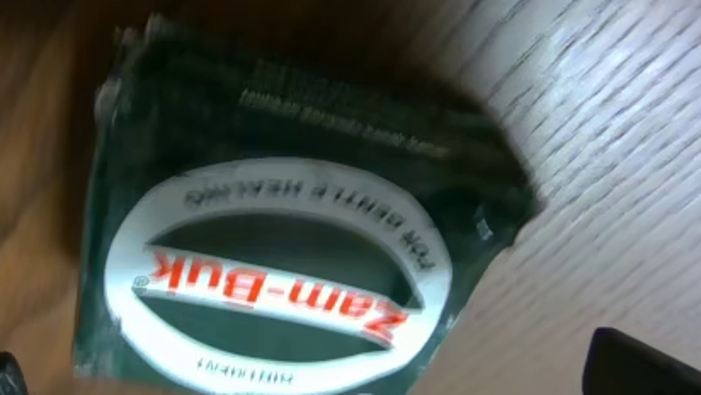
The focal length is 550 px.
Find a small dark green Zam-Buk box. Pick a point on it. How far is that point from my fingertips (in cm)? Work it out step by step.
Where the fingertips would meet: at (291, 394), depth: about 9.5 cm
Small dark green Zam-Buk box: at (307, 208), depth: about 8.0 cm
Forward = object depth - fingertip depth = 8.0 - 9.5 = -1.5 cm
Right of the fingertips: about 0.2 cm
Down from the fingertips: about -3.2 cm
Straight-line distance = sqrt(forward^2 + right^2 + down^2) = sqrt((-1.5)^2 + 0.2^2 + (-3.2)^2) = 3.5 cm
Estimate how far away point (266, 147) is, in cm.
7.5
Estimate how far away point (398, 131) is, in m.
0.079
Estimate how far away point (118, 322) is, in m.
0.093
